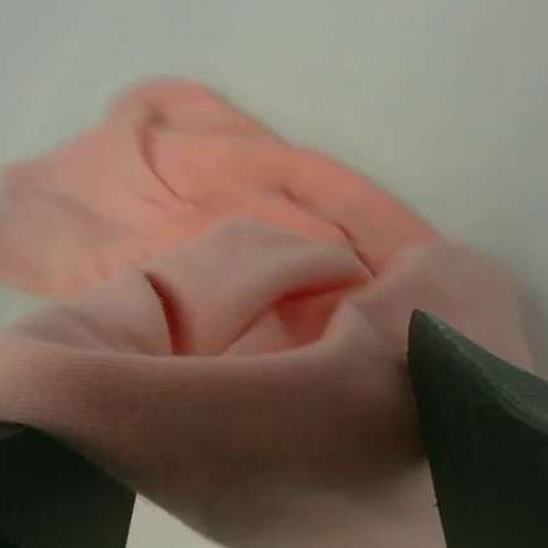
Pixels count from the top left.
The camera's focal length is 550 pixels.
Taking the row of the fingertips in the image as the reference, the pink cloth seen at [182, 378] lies below it.
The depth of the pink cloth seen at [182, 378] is 0.110 m.
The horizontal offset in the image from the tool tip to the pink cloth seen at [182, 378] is 0.020 m left.
